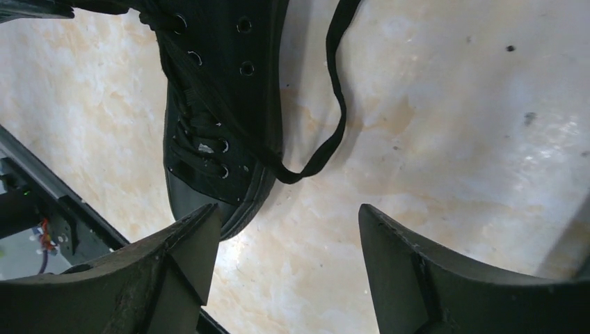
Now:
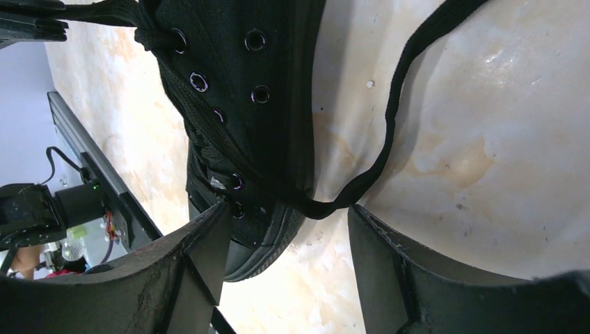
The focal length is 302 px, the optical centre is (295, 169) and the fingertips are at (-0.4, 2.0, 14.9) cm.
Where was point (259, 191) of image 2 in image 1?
[243, 150]
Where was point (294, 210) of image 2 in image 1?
[270, 171]
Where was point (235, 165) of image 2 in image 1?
[226, 126]
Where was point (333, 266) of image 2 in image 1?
[301, 218]
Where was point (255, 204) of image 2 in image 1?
[239, 163]
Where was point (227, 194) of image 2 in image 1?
[214, 158]
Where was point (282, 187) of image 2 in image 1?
[261, 149]
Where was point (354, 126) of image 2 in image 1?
[316, 97]
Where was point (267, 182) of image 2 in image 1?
[253, 141]
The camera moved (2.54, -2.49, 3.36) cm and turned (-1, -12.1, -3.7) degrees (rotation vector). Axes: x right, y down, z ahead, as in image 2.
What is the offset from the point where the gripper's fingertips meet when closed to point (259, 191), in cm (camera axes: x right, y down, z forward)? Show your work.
Same point in image 1: (243, 150)
Lens distortion: small
With the camera's turn undone = (243, 150) rotated by (1, 12.1, 3.7) degrees = (309, 144)
Parallax in x = 309 − 259 = 50 px
Pixels from centre = 309 − 295 = 14 px
Depth = (focal length × move right − pixels from centre × move ahead) ÷ parallax = (302 × 2.54 − 14 × 3.36) ÷ 50 = (767.08 − 47.04) ÷ 50 = 720.04 ÷ 50 = 14.4 cm
Right of the camera = (x − centre x) × depth ÷ focal length = (259 − 295) × 14.4 ÷ 302 = -1.7 cm
Down from the camera = (y − centre y) × depth ÷ focal length = (191 − 169) × 14.4 ÷ 302 = 1.0 cm
From the fingertips = (right, down, depth) − fingertips = (-1.7, 1.0, 14.4) − (-0.4, 2.0, 14.9) = (-1.3, -1.0, -0.5) cm
Would the fingertips close on that exact spot? maybe
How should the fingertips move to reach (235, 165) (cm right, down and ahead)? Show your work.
Same point in image 1: (226, 126)
Lens distortion: small
With the camera's turn undone = (226, 126) rotated by (1, 12.1, 3.7) degrees = (294, 119)
Parallax in x = 294 − 235 = 59 px
Pixels from centre = 294 − 295 = -1 px
Depth = (focal length × move right − pixels from centre × move ahead) ÷ parallax = (302 × 2.54 − (-1) × 3.36) ÷ 59 = (767.08 − (-3.36)) ÷ 59 = 770.44 ÷ 59 = 13.1 cm
Right of the camera = (x − centre x) × depth ÷ focal length = (235 − 295) × 13.1 ÷ 302 = -2.6 cm
Down from the camera = (y − centre y) × depth ÷ focal length = (165 − 169) × 13.1 ÷ 302 = -0.2 cm
From the fingertips = (right, down, depth) − fingertips = (-2.6, -0.2, 13.1) − (-0.4, 2.0, 14.9) = (-2.2, -2.2, -1.8) cm
Would the fingertips close on that exact spot? no
